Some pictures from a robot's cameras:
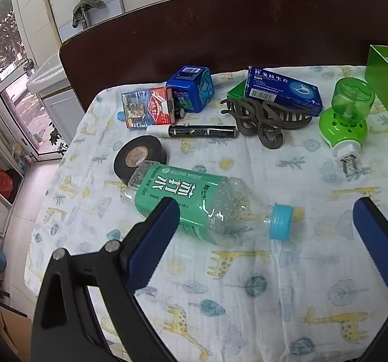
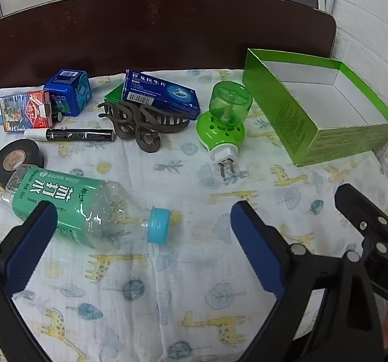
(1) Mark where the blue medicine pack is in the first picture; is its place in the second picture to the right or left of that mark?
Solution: left
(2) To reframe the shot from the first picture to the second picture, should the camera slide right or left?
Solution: right
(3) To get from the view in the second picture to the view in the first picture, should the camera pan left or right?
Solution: left
